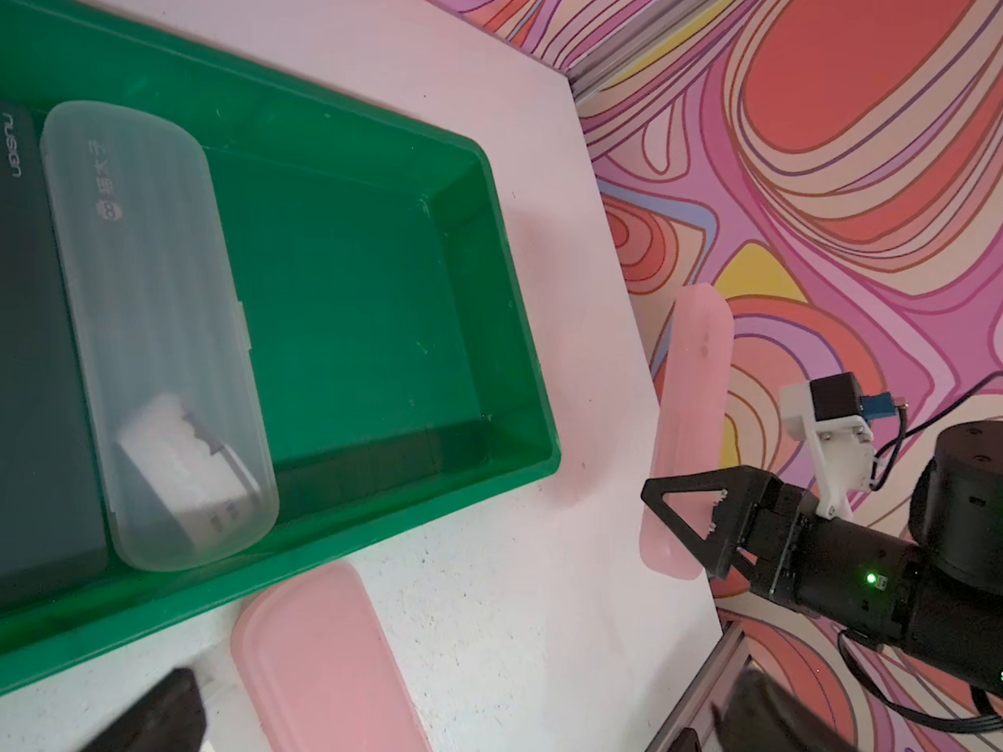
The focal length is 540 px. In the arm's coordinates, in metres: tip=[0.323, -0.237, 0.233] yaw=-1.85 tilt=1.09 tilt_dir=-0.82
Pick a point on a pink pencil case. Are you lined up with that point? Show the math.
Pink pencil case: at (310, 646)
Spot straight below the gripper: (115, 660)
Offset right in the image ≈ 0.086 m
Offset up in the image ≈ 0.004 m
Image right, in the arm's axes = (cos(yaw), sin(yaw)) = (cos(-1.85), sin(-1.85)) = (-0.276, -0.961)
Image up, in the arm's axes = (-sin(yaw), cos(yaw)) = (0.961, -0.276)
Move = offset right · image right + offset up · image up = 0.086 · (-0.276, -0.961) + 0.004 · (0.961, -0.276) = (-0.020, -0.084) m
Target = tip + move = (0.323, -0.237) + (-0.020, -0.084) = (0.303, -0.321) m
Distance to move = √((-0.020)² + (-0.084)²) = 0.086 m
Lined up (within 0.02 m)? 0.086 ≥ 0.02, so no
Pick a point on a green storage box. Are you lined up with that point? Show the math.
Green storage box: at (397, 370)
Spot straight below the gripper: (115, 660)
Offset right in the image ≈ 0.139 m
Offset up in the image ≈ 0.173 m
Image right, in the arm's axes = (cos(yaw), sin(yaw)) = (cos(-1.85), sin(-1.85)) = (-0.276, -0.961)
Image up, in the arm's axes = (-sin(yaw), cos(yaw)) = (0.961, -0.276)
Move = offset right · image right + offset up · image up = 0.139 · (-0.276, -0.961) + 0.173 · (0.961, -0.276) = (0.128, -0.181) m
Target = tip + move = (0.323, -0.237) + (0.128, -0.181) = (0.451, -0.418) m
Distance to move = √(0.128² + (-0.181)²) = 0.222 m
Lined up (within 0.02 m)? 0.222 ≥ 0.02, so no
